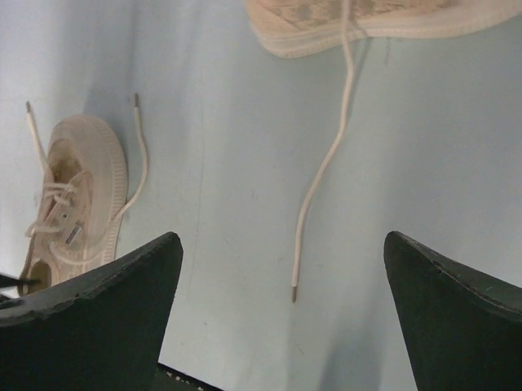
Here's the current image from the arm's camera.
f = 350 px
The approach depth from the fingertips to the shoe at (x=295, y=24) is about 22.5 cm.
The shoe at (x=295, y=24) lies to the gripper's right.
